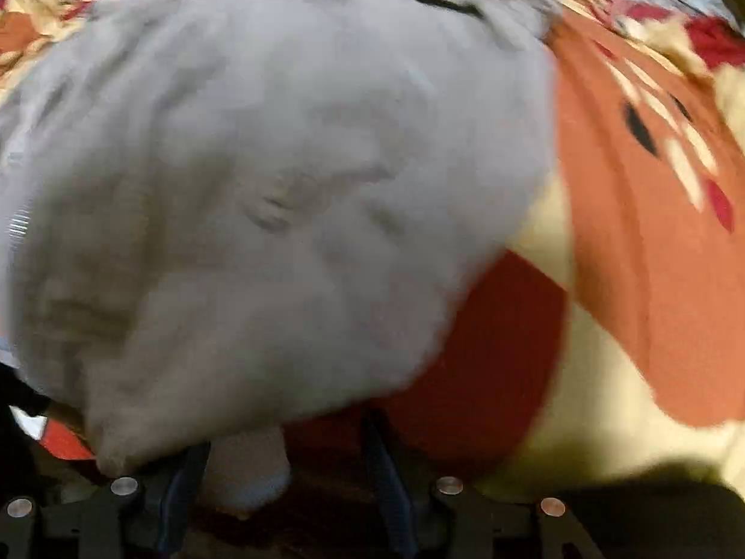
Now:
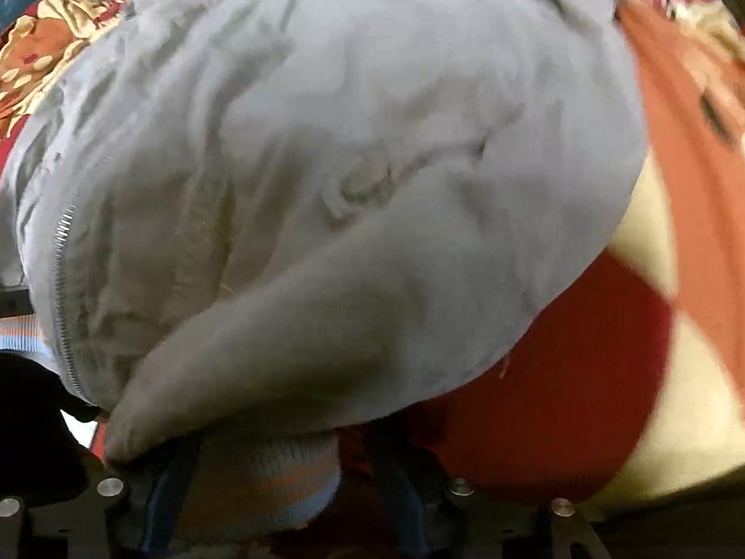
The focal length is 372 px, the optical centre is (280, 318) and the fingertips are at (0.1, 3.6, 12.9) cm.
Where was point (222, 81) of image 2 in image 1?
[165, 91]
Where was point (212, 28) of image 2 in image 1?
[161, 41]
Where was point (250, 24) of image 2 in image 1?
[194, 39]
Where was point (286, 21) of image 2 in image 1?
[227, 39]
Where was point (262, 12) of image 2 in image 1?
[207, 28]
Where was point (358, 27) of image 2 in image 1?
[292, 47]
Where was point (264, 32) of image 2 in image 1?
[207, 47]
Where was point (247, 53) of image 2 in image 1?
[190, 67]
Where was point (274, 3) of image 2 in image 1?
[219, 20]
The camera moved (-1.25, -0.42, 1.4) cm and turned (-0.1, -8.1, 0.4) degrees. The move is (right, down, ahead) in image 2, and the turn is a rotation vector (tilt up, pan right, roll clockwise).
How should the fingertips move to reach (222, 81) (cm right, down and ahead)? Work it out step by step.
Match in image 1: (165, 91)
Lens distortion: too large to triangulate
Estimated depth ≈ 12.0 cm
Right of the camera ≈ -2.2 cm
Down from the camera ≈ -9.1 cm
Offset = (right, down, depth) - fingertips = (-2.2, -9.1, 12.0) - (0.1, 3.6, 12.9) = (-2.3, -12.7, -0.9) cm
Would the fingertips close on that exact spot? no
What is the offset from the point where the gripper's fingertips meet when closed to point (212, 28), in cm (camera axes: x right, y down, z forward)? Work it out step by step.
Match in image 1: (161, 41)
Lens distortion: too large to triangulate
Estimated depth ≈ 13.4 cm
Right of the camera ≈ -3.2 cm
Down from the camera ≈ -13.7 cm
Offset = (right, down, depth) - fingertips = (-3.2, -13.7, 13.4) - (0.1, 3.6, 12.9) = (-3.3, -17.3, 0.5) cm
Would the fingertips close on that exact spot? no
